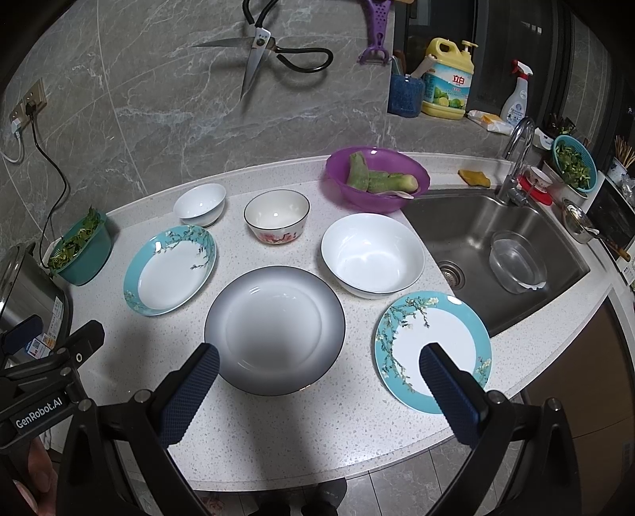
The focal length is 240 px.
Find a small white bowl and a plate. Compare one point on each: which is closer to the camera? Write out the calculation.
Small white bowl: at (276, 214), depth ≈ 46.7 cm
Plate: at (276, 326), depth ≈ 32.5 cm
Depths: 32.5 < 46.7
Closer: plate
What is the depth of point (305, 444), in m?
0.23
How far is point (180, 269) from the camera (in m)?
0.39
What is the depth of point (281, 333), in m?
0.32
